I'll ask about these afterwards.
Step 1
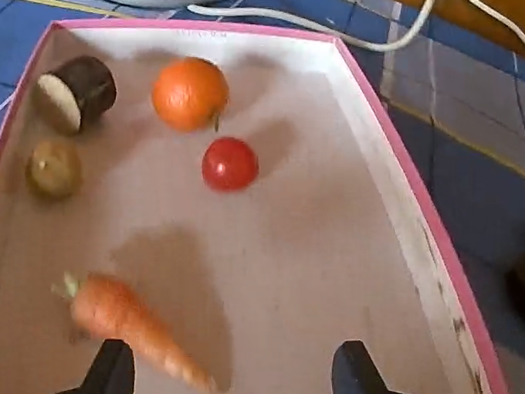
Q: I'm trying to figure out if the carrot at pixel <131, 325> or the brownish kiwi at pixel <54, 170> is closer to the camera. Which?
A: the carrot
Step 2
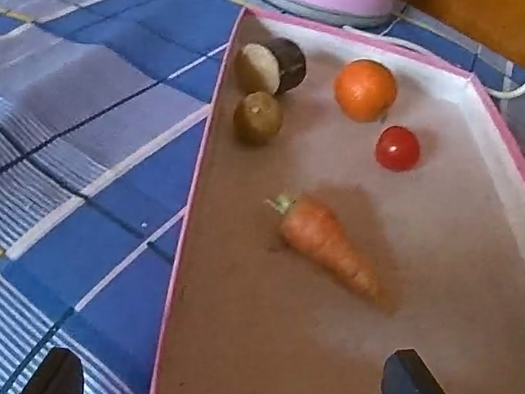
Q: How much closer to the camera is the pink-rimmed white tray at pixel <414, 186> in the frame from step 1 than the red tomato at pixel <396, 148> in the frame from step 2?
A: 1.4 in
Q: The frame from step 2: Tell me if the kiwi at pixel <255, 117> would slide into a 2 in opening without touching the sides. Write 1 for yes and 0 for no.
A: 1
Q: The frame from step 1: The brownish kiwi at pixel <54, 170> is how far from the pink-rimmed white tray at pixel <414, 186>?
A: approximately 6.5 in
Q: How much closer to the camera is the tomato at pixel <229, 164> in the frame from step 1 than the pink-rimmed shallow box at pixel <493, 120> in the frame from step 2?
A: 3.1 in
